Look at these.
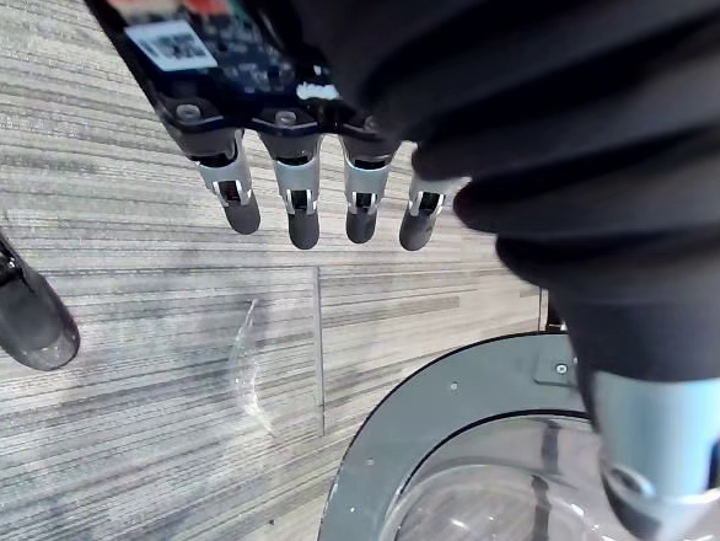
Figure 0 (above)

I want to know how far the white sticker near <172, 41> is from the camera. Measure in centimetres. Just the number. 7.4
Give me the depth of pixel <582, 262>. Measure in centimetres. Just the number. 7.3
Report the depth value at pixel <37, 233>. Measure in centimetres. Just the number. 39.4
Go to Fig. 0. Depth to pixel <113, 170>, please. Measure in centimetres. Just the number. 43.0
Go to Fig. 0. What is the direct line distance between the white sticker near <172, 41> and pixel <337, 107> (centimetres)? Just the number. 3.7
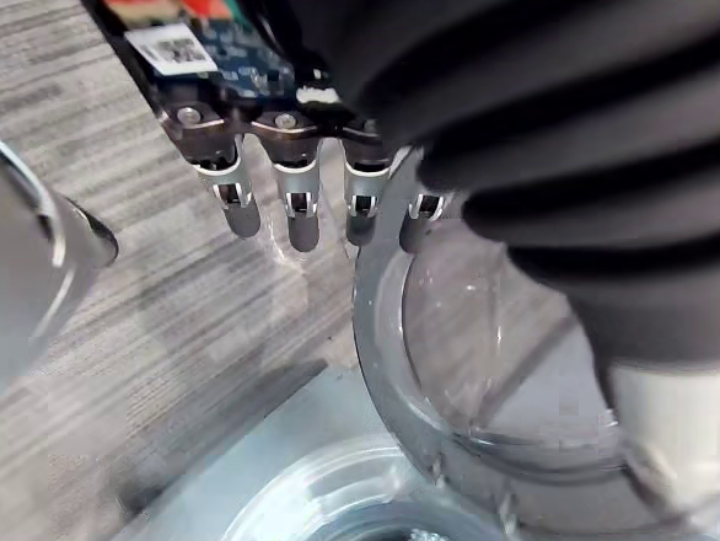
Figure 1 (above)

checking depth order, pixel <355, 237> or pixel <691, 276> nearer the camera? pixel <691, 276>
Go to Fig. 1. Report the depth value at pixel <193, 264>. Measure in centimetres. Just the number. 58.3
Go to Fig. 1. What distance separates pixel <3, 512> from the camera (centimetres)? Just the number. 49.5
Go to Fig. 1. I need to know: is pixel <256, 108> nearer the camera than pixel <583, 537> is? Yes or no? yes
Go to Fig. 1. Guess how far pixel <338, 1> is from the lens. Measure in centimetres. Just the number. 6.5
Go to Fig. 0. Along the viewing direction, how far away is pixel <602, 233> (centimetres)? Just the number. 6.5
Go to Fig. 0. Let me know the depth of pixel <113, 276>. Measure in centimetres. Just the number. 43.1
